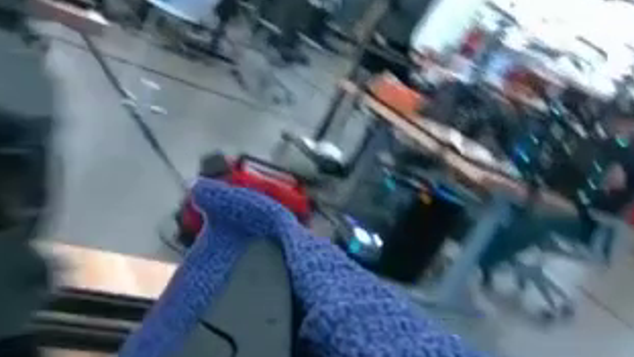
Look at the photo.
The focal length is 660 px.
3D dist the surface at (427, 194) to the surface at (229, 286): 3.49 metres
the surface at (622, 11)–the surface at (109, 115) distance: 3.49 metres
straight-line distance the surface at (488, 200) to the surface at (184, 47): 2.96 metres
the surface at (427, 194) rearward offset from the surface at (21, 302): 3.31 metres
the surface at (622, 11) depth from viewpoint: 4.77 metres
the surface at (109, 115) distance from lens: 3.62 metres
